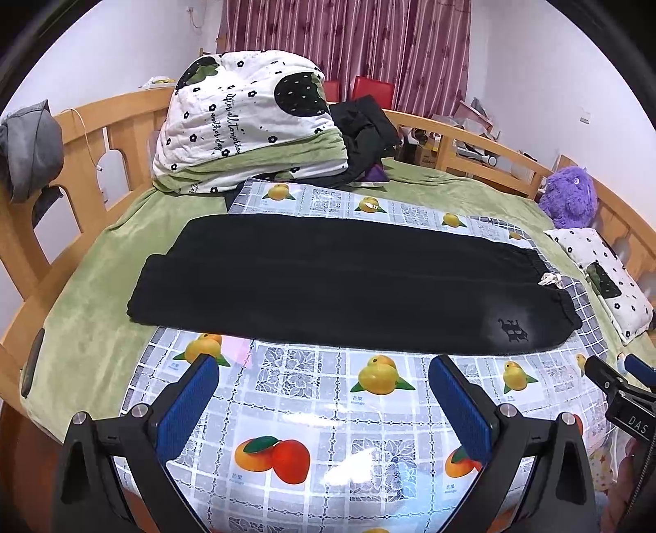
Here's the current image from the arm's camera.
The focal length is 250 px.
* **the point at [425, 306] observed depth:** 39.2 cm.
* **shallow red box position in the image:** Shallow red box not found.
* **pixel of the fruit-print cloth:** [320, 394]
